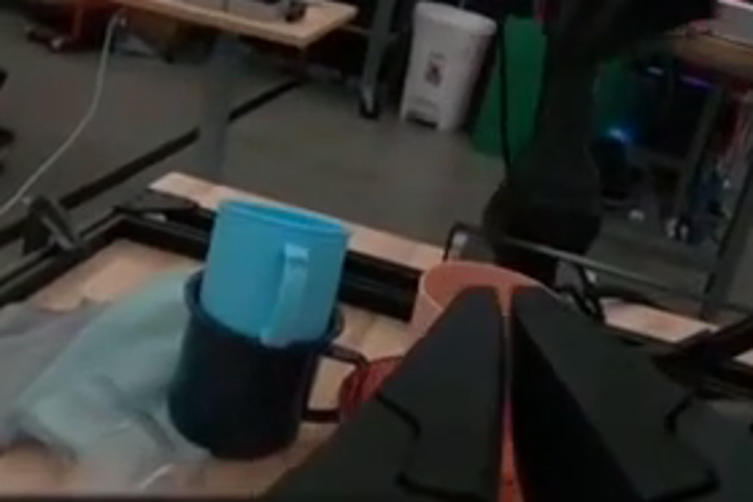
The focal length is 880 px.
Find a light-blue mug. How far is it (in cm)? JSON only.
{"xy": [279, 246], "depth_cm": 51.2}
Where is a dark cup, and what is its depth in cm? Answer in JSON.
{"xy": [244, 381], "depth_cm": 52.7}
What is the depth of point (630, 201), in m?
3.724
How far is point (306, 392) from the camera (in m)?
0.559
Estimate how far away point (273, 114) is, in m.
4.365
